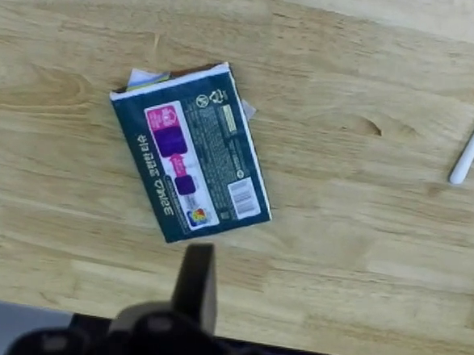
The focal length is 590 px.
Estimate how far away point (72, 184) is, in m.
0.60
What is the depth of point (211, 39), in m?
0.54
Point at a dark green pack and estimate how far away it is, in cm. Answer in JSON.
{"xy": [200, 162], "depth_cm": 55.4}
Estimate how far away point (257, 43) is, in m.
0.54
